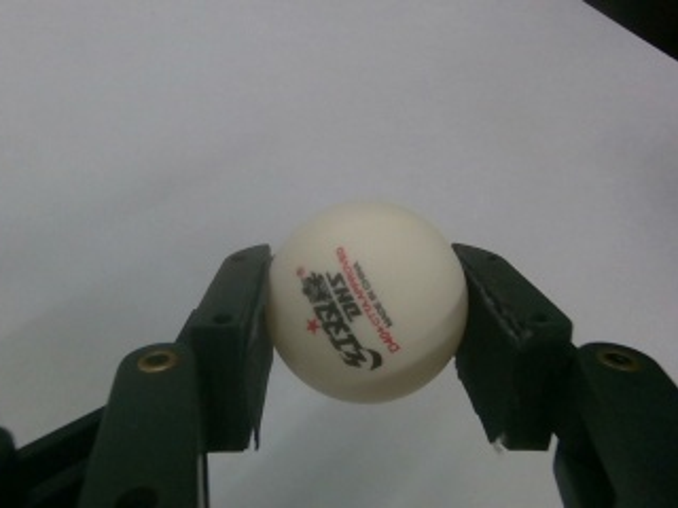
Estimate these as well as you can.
Find a white ping-pong ball and give the pixel. Don't guess: give 'missing' if it isn't shown.
=> (367, 299)
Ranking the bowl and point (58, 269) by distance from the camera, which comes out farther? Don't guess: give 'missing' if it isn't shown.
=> missing
